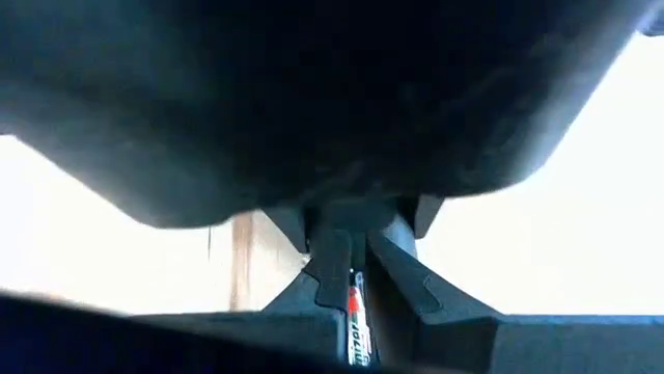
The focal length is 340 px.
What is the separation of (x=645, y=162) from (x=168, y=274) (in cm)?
19.6

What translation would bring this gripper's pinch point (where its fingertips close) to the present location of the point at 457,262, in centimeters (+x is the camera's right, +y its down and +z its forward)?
(3.7, 0.9, 1.8)

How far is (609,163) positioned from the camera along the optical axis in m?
0.135

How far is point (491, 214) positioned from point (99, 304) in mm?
158

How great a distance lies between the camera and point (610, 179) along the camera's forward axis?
5.23 inches

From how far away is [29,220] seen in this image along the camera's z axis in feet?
0.466

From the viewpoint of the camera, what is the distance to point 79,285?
132mm

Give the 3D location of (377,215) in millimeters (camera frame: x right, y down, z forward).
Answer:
(16, 9, 117)

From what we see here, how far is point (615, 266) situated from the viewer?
4.84 inches

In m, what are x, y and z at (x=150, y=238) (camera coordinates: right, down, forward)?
(-0.074, 0.020, 0.137)

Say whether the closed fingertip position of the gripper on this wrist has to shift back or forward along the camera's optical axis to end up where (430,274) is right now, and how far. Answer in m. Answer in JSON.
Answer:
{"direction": "back", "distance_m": 0.036}

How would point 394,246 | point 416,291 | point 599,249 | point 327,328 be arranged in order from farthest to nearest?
point 599,249
point 394,246
point 416,291
point 327,328

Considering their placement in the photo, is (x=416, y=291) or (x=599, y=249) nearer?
(x=416, y=291)

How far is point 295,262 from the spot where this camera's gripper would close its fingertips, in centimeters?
3.4

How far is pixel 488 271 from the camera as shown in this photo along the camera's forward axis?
125mm

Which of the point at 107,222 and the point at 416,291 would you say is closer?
the point at 416,291

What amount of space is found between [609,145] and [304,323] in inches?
6.24

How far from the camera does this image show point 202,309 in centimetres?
12.7

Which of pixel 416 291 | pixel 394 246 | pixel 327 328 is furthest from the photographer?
pixel 394 246

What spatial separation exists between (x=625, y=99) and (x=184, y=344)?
0.610 feet

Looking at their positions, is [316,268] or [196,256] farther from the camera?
[196,256]

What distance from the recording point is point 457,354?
0.136 ft

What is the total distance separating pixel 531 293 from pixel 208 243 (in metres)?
0.125

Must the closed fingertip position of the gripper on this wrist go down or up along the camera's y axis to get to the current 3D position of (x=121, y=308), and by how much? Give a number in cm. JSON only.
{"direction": "down", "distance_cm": 2.8}

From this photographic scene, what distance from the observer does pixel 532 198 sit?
13.3cm

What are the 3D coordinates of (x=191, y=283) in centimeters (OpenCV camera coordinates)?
(-5.4, 3.7, 13.0)

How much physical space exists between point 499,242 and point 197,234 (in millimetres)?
119
